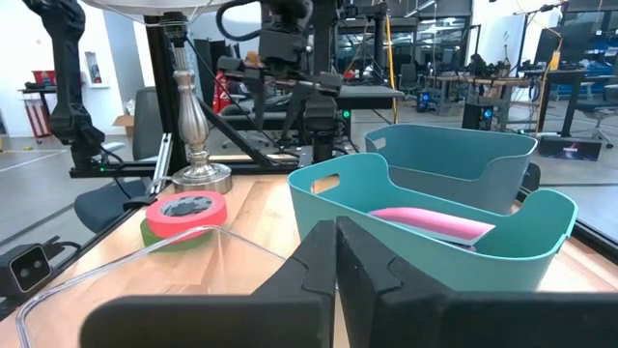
- forward gap from fingertips along the tool axis to the pink stapler: 20.6 cm
- forward gap from fingertips along the tool axis to the green tape roll: 29.6 cm
- planar fingertip move to the green tape roll: 19.0 cm to the left and 20.1 cm down
- claw alignment to the pink stapler: 15.5 cm to the right and 12.2 cm down
